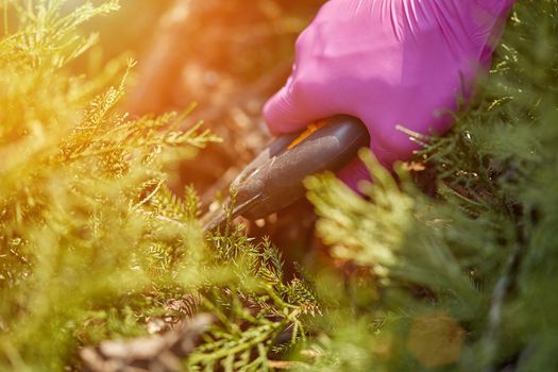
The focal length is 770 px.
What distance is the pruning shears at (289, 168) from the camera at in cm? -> I'd say 38.7 cm.
